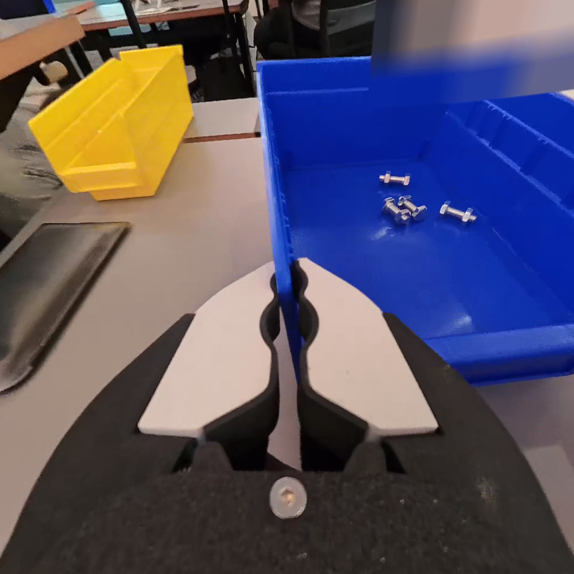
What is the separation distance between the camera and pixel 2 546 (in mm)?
178

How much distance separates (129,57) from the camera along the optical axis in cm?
50.7

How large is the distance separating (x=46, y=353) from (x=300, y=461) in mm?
227

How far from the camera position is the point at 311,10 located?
135.5 centimetres

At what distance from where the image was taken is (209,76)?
82.35 inches

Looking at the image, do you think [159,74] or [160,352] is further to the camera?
[159,74]

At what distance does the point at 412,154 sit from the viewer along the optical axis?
0.347m

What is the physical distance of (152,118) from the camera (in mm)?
395

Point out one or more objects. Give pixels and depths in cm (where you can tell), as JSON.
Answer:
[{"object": "yellow bin", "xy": [118, 126]}, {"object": "blue bin", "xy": [520, 165], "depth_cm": 23.6}, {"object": "black tray", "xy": [27, 299], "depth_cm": 29.4}]

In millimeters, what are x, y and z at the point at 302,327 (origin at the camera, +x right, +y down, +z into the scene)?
(6, 14, 105)

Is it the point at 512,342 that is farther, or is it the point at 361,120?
the point at 361,120

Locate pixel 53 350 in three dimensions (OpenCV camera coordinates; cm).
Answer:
(-19.6, 5.4, 26.3)

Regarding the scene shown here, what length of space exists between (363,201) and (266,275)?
0.223 m

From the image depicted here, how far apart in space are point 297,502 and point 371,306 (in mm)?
60

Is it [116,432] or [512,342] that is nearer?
[116,432]

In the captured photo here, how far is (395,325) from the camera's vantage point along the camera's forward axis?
0.089 m

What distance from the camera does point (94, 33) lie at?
1.965m

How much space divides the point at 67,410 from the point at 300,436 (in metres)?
0.171
